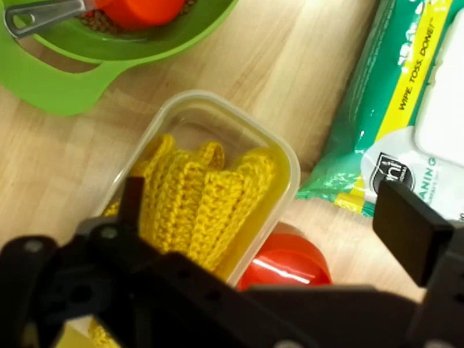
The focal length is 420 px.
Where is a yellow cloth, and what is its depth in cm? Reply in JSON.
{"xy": [201, 200], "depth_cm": 25.6}
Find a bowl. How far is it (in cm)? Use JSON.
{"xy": [63, 92], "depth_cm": 27.8}
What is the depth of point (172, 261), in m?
0.095
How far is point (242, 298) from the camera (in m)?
0.083
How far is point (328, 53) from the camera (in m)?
0.353
